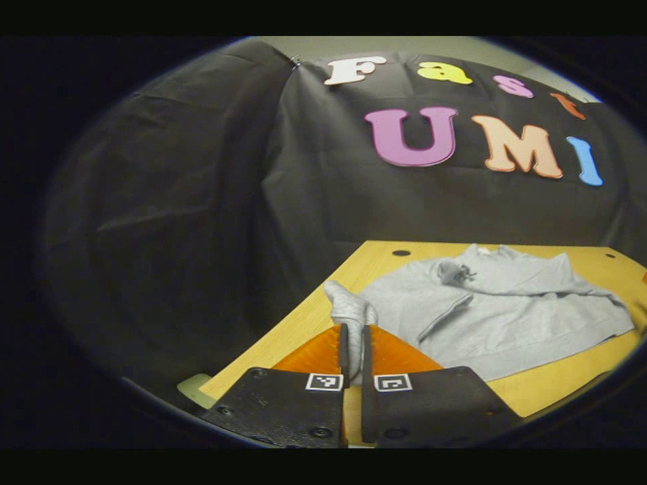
What's the length of the vector from the grey sweatshirt at (508,316) to point (440,380) (mm)? No need to be exact.
=> 263 millimeters
Report the depth value at the grey sweatshirt at (508,316). Give it in mm. No need to be exact.
=> 200 millimeters
What is the depth separation between point (447,135) and point (256,314), the farther of the two (mm)? No need to be exact.
=> 197 millimeters
